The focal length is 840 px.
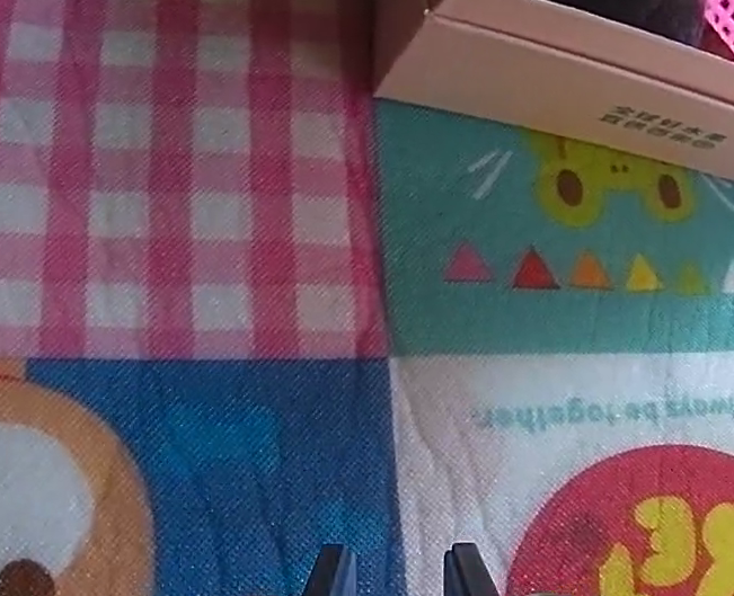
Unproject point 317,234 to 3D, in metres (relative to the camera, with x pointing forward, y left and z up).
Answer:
(0.254, 0.015, 0.019)

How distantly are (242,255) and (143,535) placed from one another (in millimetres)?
86

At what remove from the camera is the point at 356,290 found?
25.4 cm

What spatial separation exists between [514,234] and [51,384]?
15.4 cm

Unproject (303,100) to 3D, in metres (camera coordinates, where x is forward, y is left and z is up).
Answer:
(0.263, 0.020, 0.063)

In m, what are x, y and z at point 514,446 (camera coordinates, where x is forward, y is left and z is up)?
(0.257, -0.046, -0.047)

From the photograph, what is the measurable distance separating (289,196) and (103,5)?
9.0cm

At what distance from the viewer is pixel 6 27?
238 mm

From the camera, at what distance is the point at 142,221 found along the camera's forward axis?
238 millimetres

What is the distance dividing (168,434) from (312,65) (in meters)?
0.127

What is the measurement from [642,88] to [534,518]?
0.141 meters

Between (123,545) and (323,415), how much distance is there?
0.069 meters

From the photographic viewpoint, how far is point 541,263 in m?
0.276

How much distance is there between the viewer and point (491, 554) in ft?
0.808

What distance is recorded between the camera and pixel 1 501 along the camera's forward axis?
20.6 centimetres

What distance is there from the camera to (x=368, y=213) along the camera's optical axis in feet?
0.857

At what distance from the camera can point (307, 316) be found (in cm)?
24.7

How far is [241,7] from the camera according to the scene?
0.264 meters
